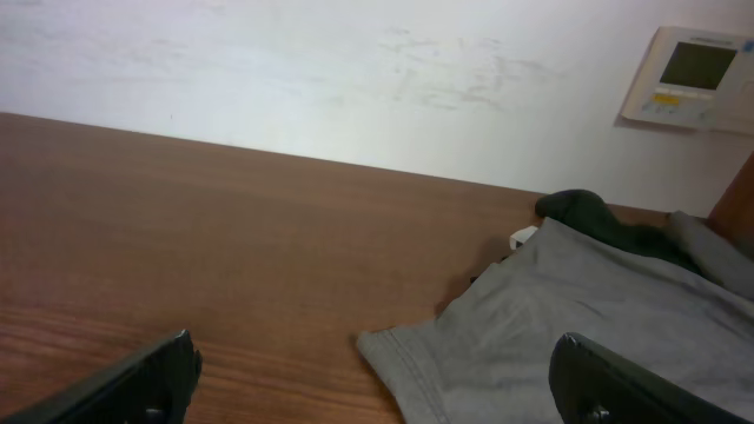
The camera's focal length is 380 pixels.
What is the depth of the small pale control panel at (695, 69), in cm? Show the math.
Physical size ≈ 13.0 cm
Edges: (687, 126), (701, 31)
Size in pixels = √((701 - 687)² + (126 - 31)²) = 96 px
Distance = focal length × physical size / size in pixels = 380 × 13.0 / 96 = 51.5 cm
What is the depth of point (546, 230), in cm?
38.2
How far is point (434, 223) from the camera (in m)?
0.50
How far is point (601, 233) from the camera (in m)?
0.46
